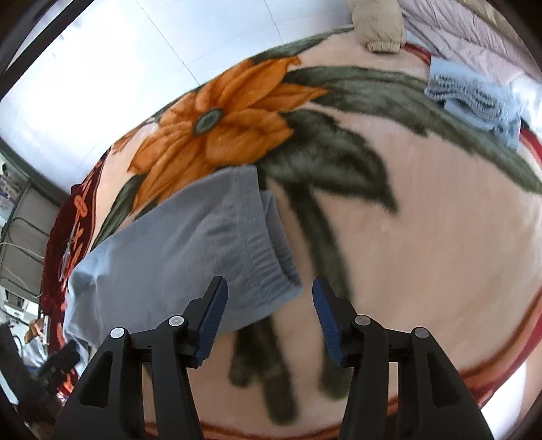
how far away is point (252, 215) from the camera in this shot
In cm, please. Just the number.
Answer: 18.5
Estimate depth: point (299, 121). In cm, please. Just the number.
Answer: 26.0
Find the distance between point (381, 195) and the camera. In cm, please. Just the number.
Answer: 16.4
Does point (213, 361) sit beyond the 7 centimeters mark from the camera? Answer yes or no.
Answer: Yes.
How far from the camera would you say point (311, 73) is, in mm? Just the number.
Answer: 334
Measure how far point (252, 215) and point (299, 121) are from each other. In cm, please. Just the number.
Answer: 16.5
